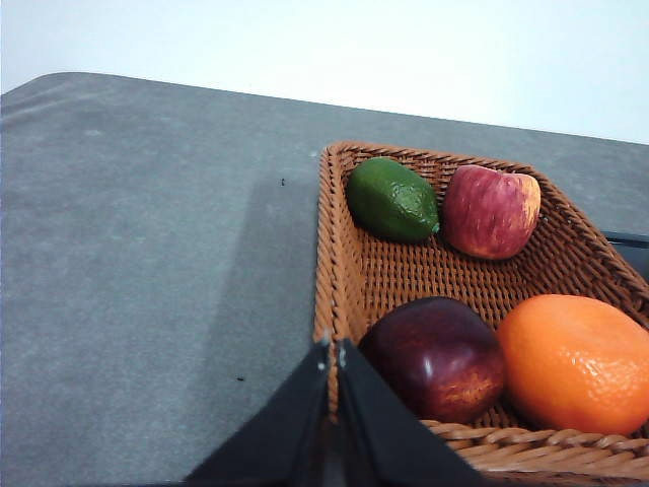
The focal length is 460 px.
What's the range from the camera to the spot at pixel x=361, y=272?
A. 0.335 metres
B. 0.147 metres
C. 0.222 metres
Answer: A.
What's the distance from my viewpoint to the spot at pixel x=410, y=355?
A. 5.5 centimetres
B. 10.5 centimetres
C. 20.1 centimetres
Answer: C.
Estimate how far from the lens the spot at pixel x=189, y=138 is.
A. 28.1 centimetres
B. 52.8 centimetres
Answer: B.
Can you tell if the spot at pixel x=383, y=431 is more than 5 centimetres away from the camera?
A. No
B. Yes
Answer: B.
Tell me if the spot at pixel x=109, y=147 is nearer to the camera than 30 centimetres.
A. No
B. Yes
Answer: A.
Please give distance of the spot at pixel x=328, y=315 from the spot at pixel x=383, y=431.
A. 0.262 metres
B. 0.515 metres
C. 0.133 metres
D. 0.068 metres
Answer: C.
